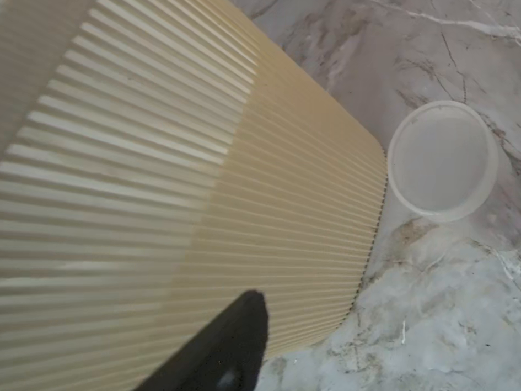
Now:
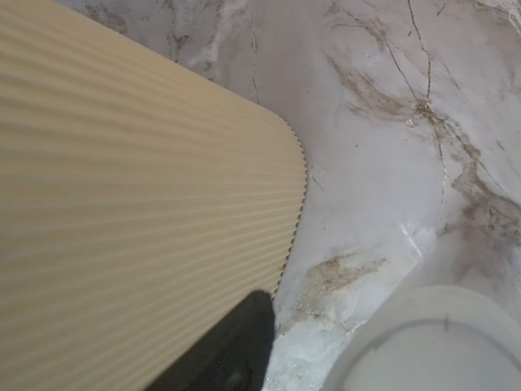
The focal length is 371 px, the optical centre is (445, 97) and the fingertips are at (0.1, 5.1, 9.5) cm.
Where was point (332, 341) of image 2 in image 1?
[411, 279]
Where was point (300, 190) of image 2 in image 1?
[383, 177]
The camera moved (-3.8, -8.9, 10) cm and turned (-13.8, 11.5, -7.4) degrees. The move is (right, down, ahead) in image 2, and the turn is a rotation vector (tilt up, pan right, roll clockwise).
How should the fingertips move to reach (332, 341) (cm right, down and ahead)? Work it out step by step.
Same point in image 1: (411, 279)
Lens distortion: small
With the camera's turn undone = (411, 279) rotated by (13.8, -11.5, 7.4) degrees = (322, 173)
Disparity in y = 173 - 341 = -168 px
Pixels from centre = 173 - 97 = 76 px
Depth = (focal length * move down - pixels from centre * move ahead) / disparity = (371 * (-8.9) - 76 * 10) / (-168) = (-3301.9 - 760) / (-168) = -4061.9 / (-168) = 24.2 cm
Right of the camera ≈ -7.4 cm
Down from the camera ≈ 14.8 cm
Offset = (right, down, depth) - fingertips = (-7.4, 14.8, 24.2) - (0.1, 5.1, 9.5) = (-7.5, 9.7, 14.7) cm
Would closing now pinch that exact spot? no
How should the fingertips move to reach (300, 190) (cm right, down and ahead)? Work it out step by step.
Same point in image 1: (383, 177)
Lens distortion: small
With the camera's turn undone = (383, 177) rotated by (13.8, -11.5, 7.4) degrees = (300, 74)
Disparity in y = 74 - 190 = -116 px
Pixels from centre = 74 - 97 = -23 px
Depth = (focal length * move down - pixels from centre * move ahead) / disparity = (371 * (-8.9) - (-23) * 10) / (-116) = (-3301.9 - (-230)) / (-116) = -3071.9 / (-116) = 26.5 cm
Right of the camera ≈ -10.4 cm
Down from the camera ≈ 6.2 cm
Offset = (right, down, depth) - fingertips = (-10.4, 6.2, 26.5) - (0.1, 5.1, 9.5) = (-10.5, 1.1, 17.0) cm
Would closing now pinch that exact spot? no
